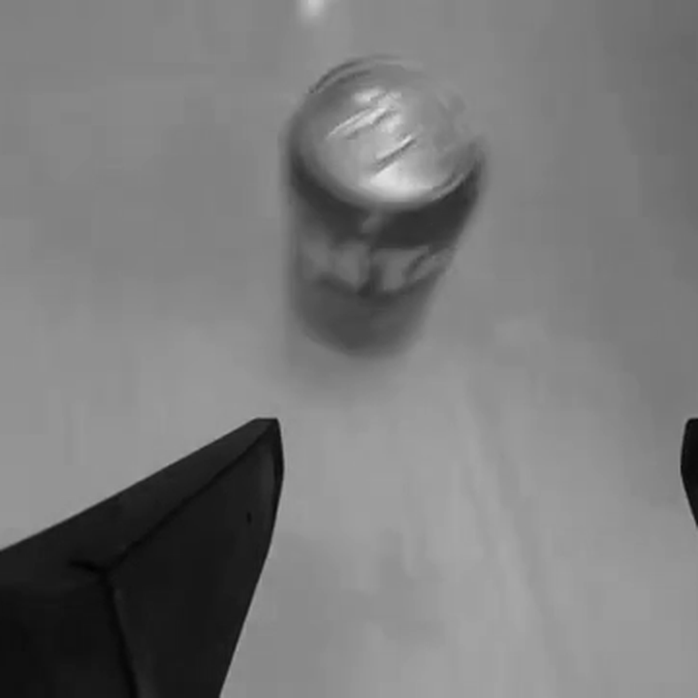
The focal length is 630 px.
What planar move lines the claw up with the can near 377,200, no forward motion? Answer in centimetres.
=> 2.9 to the left, 3.1 up
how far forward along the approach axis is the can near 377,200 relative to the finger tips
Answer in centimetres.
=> 9.2
